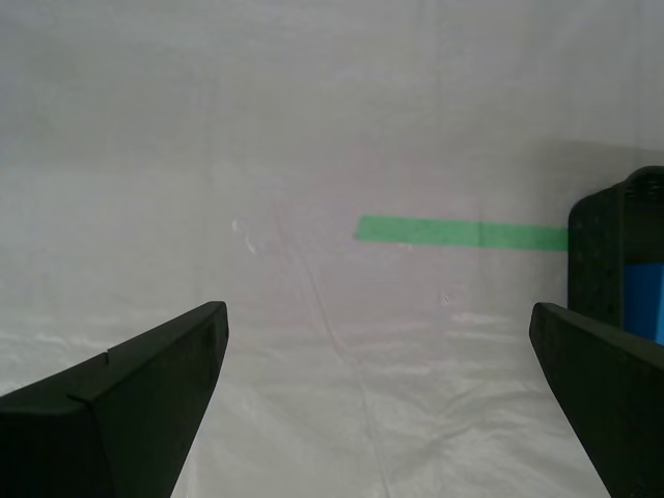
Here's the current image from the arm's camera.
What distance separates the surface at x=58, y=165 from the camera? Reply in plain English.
The camera is separated from the surface at x=58, y=165 by 28.3 cm.

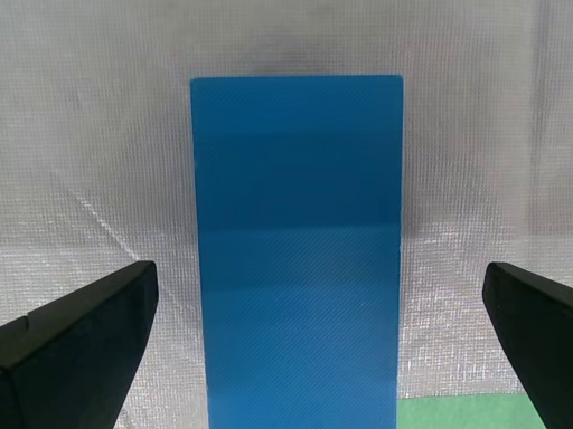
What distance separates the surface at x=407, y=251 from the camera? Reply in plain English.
The camera is separated from the surface at x=407, y=251 by 12.9 cm.

